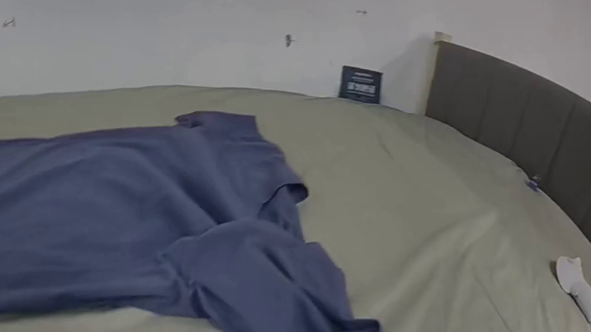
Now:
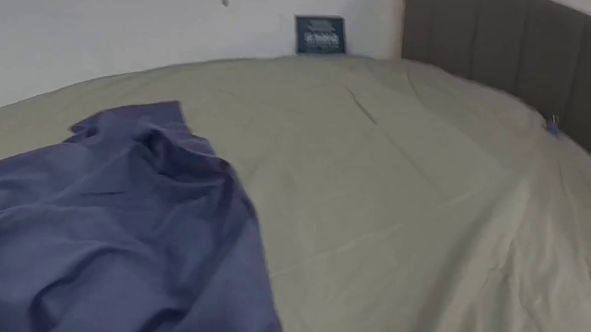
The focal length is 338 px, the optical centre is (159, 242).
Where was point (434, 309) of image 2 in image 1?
[412, 254]
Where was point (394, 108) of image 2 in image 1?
[407, 150]
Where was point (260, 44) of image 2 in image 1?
[308, 84]
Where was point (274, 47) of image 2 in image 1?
[321, 89]
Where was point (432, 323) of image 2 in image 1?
[411, 260]
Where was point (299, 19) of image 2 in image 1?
[346, 69]
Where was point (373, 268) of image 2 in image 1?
[378, 229]
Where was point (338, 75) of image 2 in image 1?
[370, 120]
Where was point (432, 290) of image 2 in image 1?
[412, 246]
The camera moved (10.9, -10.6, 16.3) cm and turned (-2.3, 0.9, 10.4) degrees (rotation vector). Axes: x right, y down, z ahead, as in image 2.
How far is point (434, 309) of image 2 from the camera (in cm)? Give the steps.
Match in image 1: (412, 254)
Lens distortion: too large to triangulate
Depth by eye ~ 19.4 cm
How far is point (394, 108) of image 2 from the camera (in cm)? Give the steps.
Match in image 1: (407, 150)
Lens distortion: too large to triangulate
Depth by eye ~ 45.8 cm
